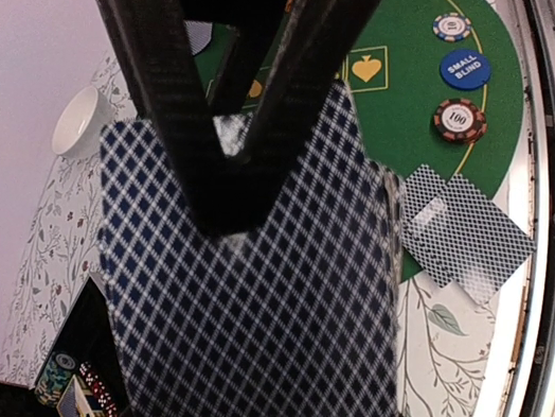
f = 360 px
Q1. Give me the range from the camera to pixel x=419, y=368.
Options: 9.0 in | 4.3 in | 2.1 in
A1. 9.0 in

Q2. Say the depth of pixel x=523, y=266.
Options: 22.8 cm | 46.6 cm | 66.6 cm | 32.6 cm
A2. 22.8 cm

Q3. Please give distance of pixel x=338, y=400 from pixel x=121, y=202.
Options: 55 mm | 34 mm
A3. 55 mm

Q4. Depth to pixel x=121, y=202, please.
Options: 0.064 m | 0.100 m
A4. 0.064 m

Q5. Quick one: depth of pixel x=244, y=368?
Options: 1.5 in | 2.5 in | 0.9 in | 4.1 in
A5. 2.5 in

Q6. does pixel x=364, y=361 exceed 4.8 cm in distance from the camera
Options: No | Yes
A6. Yes

